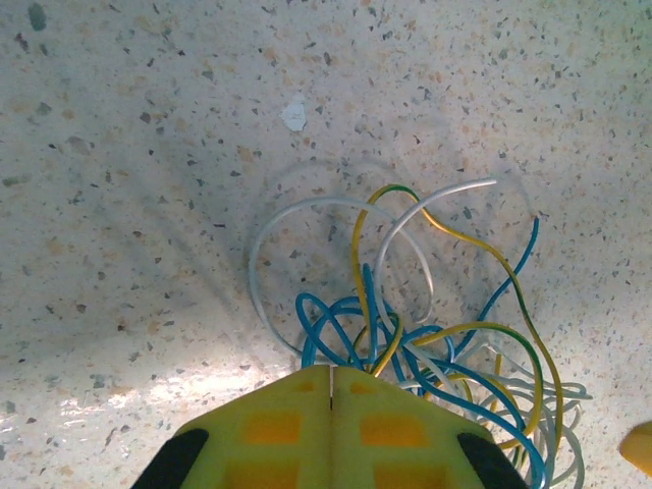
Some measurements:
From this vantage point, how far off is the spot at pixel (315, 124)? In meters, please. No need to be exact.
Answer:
0.12
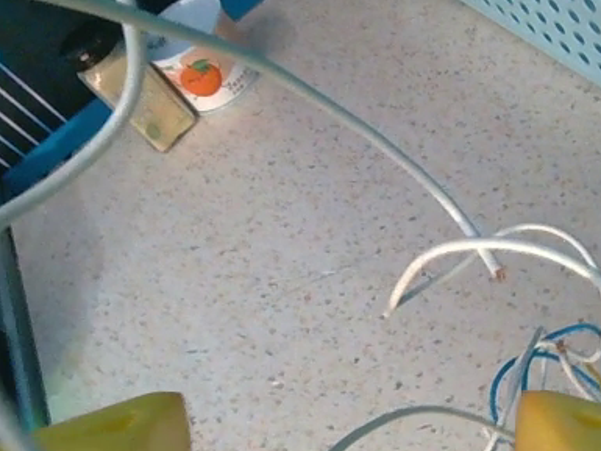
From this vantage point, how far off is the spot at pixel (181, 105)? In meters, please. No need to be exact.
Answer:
0.49
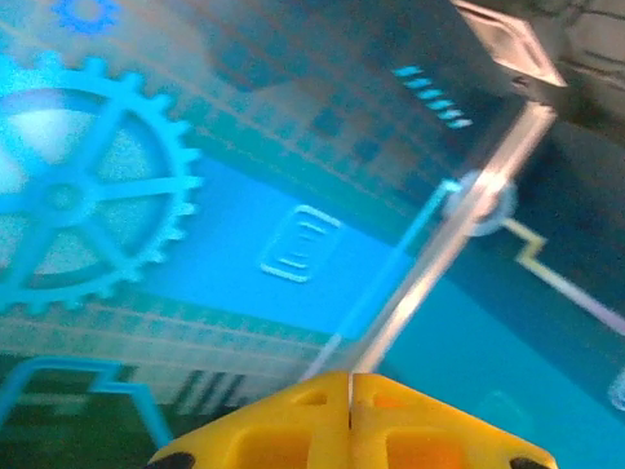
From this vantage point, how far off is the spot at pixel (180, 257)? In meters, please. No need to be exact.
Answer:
0.64
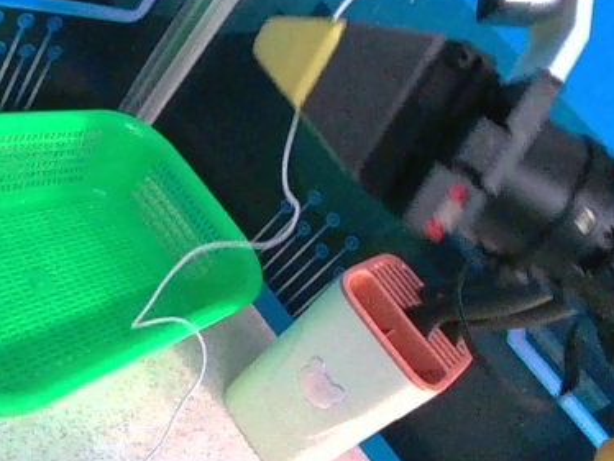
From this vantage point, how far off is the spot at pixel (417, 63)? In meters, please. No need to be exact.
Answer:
0.23
